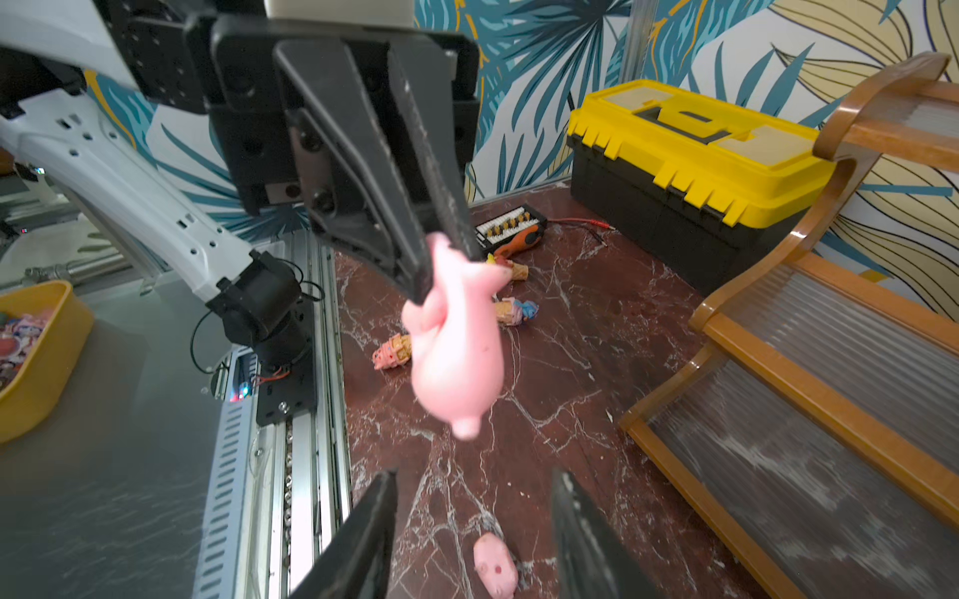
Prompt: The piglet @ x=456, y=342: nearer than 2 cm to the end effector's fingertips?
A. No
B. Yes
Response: A

